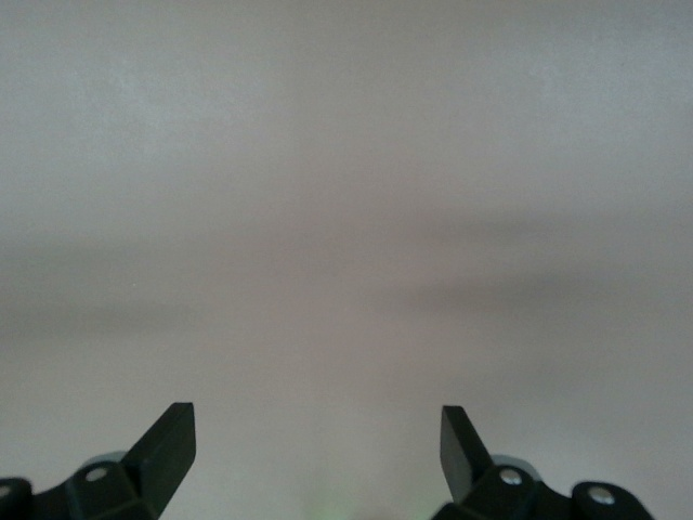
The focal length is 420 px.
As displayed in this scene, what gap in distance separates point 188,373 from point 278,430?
152 mm

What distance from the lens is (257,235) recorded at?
0.53 m

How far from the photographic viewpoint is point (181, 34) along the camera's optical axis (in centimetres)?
46.6

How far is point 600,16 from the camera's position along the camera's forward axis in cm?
47.0

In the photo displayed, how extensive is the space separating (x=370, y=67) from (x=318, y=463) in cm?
54.6

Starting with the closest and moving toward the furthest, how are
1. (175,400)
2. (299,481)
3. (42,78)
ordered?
(42,78) < (175,400) < (299,481)

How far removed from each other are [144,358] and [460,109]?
1.711ft

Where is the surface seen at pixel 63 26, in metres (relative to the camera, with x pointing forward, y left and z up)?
(0.461, 0.317, 0.261)

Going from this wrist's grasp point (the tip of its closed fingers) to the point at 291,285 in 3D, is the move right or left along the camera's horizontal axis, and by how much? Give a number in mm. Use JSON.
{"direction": "left", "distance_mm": 64}

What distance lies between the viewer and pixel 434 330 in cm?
56.9

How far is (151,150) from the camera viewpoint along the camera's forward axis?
0.50 metres

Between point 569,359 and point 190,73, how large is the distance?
613 millimetres

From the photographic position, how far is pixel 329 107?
49.0 cm

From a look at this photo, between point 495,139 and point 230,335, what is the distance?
422 mm

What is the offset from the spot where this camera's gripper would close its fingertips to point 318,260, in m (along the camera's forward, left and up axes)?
(0.375, 0.028, 0.061)

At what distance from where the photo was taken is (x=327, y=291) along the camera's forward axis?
21.66 inches

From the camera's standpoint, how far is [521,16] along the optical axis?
18.45 inches

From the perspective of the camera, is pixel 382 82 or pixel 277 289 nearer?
pixel 382 82

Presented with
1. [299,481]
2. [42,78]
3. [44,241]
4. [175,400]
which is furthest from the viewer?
[299,481]

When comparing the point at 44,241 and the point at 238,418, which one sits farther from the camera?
the point at 238,418

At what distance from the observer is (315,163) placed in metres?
0.51

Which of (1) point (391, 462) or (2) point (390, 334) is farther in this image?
(1) point (391, 462)

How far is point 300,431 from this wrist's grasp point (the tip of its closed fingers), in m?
0.48

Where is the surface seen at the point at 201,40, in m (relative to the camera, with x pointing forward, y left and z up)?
(0.468, 0.166, 0.249)

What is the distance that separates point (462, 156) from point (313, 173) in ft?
0.60

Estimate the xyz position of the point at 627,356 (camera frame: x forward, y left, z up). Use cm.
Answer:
(58.4, -39.1, -13.4)

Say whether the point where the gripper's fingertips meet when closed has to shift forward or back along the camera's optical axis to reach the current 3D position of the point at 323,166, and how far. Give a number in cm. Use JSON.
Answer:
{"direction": "forward", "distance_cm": 34.4}
